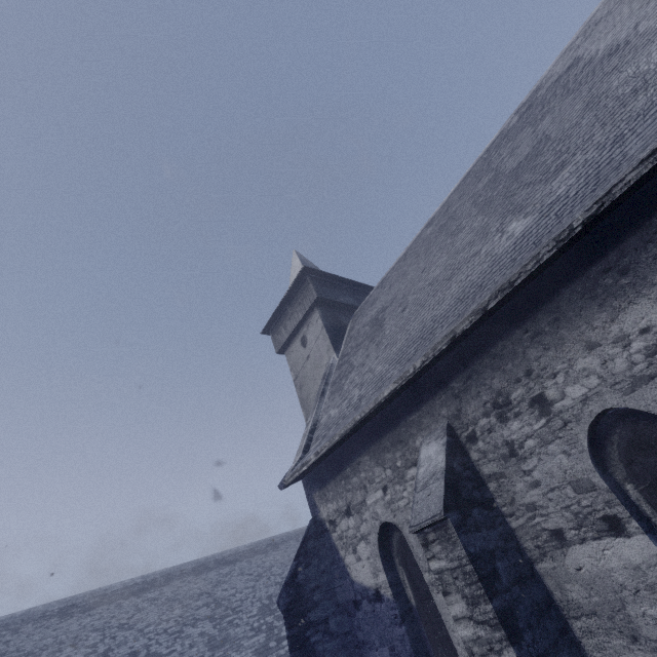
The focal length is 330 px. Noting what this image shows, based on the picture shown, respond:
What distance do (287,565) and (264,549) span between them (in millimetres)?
2441

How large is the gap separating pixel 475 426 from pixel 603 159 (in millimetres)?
4229

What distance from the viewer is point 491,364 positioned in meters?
5.14

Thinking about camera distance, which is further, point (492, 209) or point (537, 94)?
point (537, 94)

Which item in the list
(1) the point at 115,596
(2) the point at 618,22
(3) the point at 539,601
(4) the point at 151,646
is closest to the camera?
(3) the point at 539,601

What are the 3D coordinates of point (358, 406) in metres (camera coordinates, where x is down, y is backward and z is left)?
(1.77, -7.52, -0.69)

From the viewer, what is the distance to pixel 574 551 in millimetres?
4059

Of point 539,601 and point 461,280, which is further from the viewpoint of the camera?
point 461,280

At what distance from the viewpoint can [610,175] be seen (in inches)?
164

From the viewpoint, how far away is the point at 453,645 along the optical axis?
5.43m

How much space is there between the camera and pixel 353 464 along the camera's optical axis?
24.0 feet

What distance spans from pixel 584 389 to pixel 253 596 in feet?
74.9

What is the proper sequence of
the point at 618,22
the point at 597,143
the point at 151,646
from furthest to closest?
the point at 151,646 → the point at 618,22 → the point at 597,143

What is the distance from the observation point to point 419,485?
5.05 meters

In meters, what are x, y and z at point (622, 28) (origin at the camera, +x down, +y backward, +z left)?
(-5.78, -6.33, -5.67)

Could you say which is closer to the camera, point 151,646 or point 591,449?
point 591,449

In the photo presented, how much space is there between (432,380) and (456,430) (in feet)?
3.06

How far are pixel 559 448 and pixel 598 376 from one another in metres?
1.05

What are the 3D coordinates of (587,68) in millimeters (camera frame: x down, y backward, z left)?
(-5344, -6746, -5323)

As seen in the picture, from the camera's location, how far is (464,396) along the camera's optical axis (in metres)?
5.43

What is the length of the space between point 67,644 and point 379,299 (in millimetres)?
21607

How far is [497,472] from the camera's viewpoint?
16.0 feet

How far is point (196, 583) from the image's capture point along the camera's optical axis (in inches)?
795
